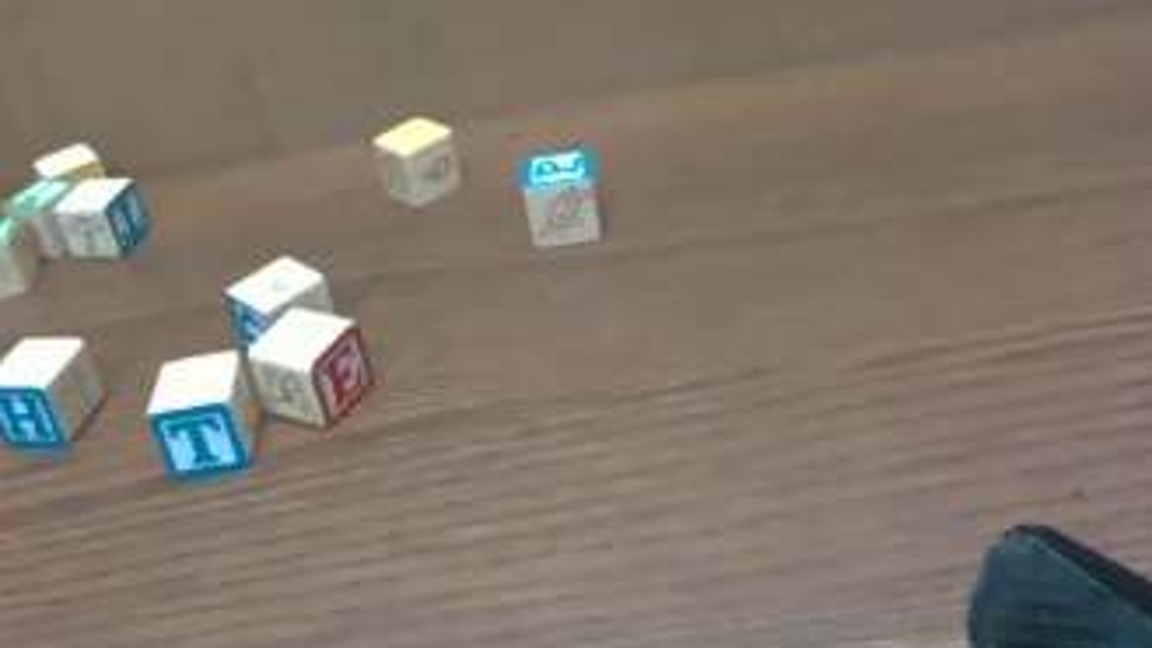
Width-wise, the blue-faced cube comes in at 4 cm.
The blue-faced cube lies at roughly 40 cm from the camera.
